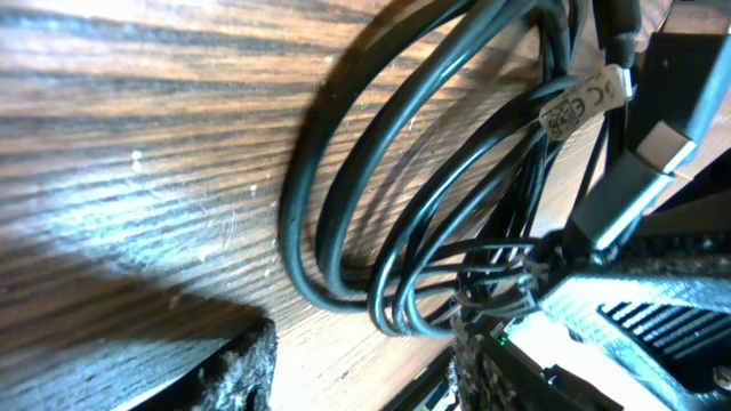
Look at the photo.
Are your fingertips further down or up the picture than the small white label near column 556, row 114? down
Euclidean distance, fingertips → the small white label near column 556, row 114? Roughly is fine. 0.08 m
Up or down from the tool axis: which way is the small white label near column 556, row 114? up
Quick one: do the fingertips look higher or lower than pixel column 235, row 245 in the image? lower
